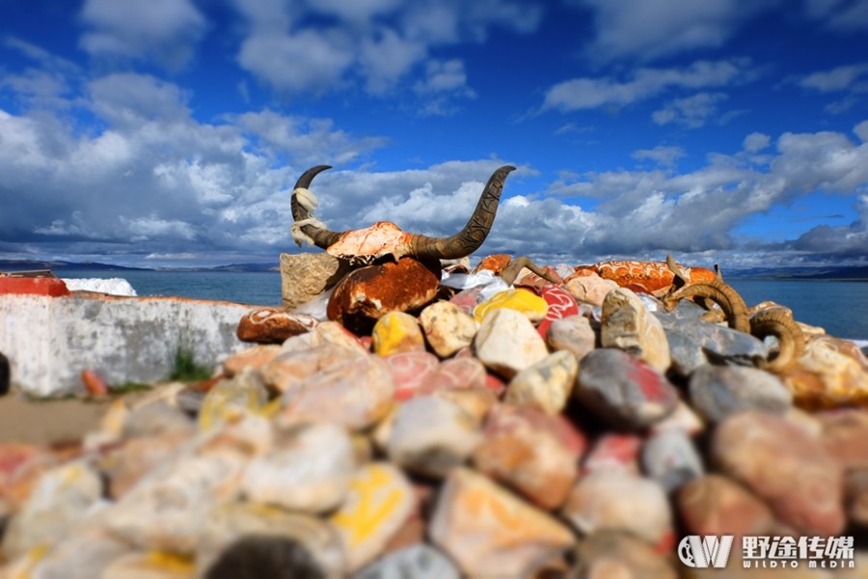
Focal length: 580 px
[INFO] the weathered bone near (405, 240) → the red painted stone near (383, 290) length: 0.310 m.
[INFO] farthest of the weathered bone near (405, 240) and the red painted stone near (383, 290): The weathered bone.
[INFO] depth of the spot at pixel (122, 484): 0.730 m.
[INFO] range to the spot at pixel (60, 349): 1.089 m.
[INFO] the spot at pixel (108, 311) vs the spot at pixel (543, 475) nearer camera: The spot at pixel (543, 475).
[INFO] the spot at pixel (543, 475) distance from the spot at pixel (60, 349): 0.924 m.
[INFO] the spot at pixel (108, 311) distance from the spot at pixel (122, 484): 0.573 m.
